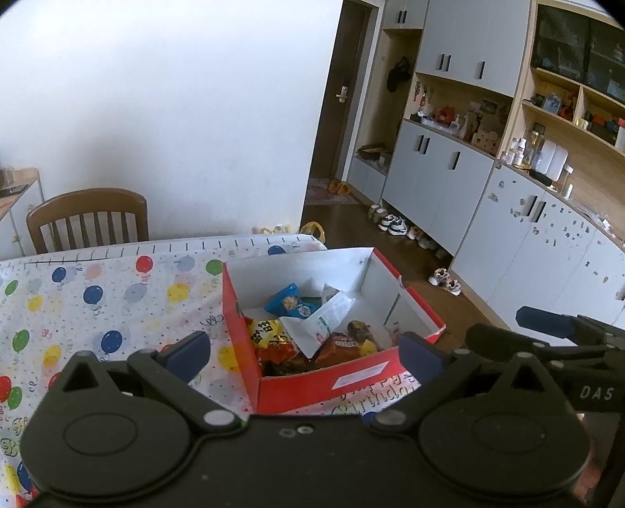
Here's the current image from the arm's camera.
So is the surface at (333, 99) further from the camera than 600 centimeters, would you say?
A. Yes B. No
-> B
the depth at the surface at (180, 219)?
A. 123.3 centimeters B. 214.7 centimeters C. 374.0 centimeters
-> A
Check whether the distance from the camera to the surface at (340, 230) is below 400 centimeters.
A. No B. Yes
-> B
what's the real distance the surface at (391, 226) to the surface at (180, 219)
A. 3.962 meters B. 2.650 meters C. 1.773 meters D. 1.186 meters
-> C
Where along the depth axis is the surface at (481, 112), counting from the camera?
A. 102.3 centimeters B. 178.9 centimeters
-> B
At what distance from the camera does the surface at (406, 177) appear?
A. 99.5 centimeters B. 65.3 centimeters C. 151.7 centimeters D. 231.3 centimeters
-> D
